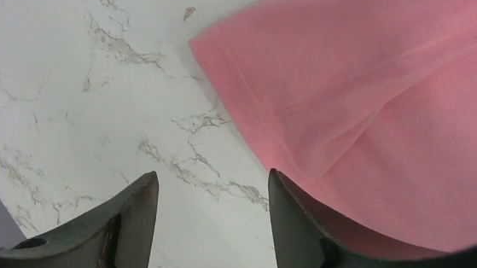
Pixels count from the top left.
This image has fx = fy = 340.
The gap between the jaw tips and the pink cloth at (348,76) is about 0.125m.
